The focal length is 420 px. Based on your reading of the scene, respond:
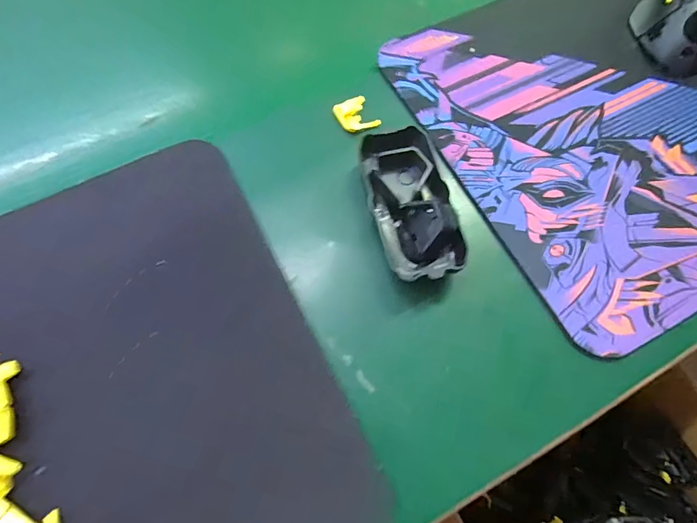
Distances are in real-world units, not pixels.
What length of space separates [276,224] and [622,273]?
24.2 cm

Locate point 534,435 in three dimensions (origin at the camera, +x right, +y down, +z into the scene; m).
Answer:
(0.113, 0.106, 0.252)

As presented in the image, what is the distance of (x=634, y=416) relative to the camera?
2.207ft

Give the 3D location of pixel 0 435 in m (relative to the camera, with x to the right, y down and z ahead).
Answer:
(-0.200, 0.100, 0.239)

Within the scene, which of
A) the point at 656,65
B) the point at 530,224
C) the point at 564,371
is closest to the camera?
the point at 564,371

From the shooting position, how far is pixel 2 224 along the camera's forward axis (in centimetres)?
30.0

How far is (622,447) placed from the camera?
682mm

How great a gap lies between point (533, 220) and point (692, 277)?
0.364 ft

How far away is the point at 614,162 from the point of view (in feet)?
1.031

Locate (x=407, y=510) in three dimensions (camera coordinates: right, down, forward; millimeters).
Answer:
(34, 143, 238)

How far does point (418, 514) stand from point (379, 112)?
0.278 metres

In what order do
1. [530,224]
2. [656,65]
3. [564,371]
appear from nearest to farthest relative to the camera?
[564,371], [530,224], [656,65]

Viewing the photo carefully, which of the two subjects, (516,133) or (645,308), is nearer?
(645,308)

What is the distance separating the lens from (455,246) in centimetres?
26.7

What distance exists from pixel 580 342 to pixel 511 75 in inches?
8.57

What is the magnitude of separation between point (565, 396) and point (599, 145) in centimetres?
19.2

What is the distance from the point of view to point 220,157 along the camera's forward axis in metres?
0.317

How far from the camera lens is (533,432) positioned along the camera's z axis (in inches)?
9.96

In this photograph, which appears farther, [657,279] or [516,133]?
[516,133]

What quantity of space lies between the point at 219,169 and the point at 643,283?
310 mm

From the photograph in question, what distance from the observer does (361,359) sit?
26.8 cm

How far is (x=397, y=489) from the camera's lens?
24.2 centimetres
